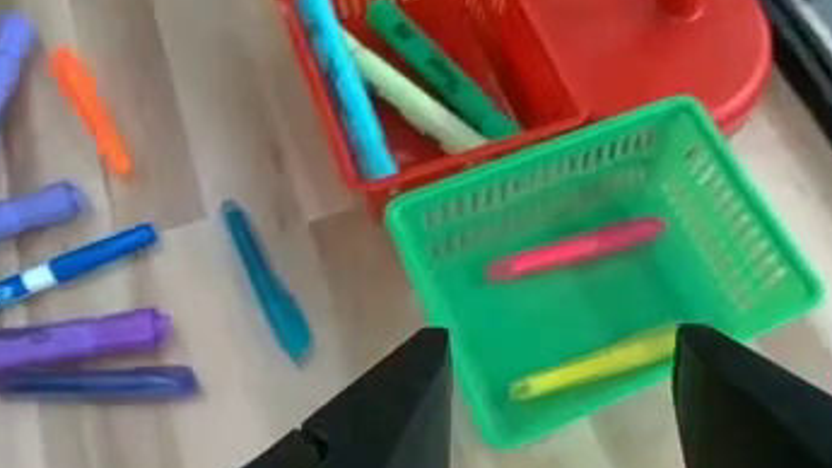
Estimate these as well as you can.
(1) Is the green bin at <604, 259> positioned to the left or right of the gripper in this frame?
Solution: Right
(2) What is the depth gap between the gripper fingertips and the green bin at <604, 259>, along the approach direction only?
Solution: 25.3 centimetres
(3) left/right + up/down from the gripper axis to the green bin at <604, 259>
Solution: 4.1 centimetres right and 9.6 centimetres down
